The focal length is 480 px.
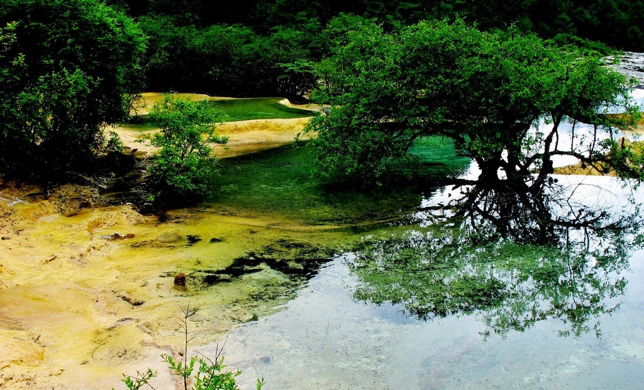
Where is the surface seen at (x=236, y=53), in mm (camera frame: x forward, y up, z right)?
(23578, 6914, -4182)

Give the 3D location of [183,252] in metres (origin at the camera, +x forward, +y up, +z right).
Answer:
(7.29, -0.87, -2.10)

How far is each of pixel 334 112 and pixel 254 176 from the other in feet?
9.42

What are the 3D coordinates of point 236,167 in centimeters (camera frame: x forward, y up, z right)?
(1295, 75, -231)

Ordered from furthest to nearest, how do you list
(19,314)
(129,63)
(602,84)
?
1. (129,63)
2. (602,84)
3. (19,314)

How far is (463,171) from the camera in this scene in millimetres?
12758

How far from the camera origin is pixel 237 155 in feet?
47.2

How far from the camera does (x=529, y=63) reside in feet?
31.5

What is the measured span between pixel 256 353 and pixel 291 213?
462 centimetres

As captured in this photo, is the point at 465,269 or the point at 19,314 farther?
the point at 465,269

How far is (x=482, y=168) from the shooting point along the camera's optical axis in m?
10.5

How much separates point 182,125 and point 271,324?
6026 mm

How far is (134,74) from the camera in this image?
40.0 feet

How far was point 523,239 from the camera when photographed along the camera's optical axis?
26.8 feet

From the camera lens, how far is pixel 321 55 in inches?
1040

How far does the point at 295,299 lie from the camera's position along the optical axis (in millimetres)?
6059

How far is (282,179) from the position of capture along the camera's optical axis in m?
11.9

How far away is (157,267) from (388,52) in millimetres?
6302

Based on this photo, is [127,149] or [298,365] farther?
[127,149]

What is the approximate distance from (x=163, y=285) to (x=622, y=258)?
268 inches

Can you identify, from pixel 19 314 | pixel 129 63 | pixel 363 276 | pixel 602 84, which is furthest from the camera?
pixel 129 63

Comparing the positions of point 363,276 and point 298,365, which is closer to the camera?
point 298,365

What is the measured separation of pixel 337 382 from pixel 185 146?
7216mm
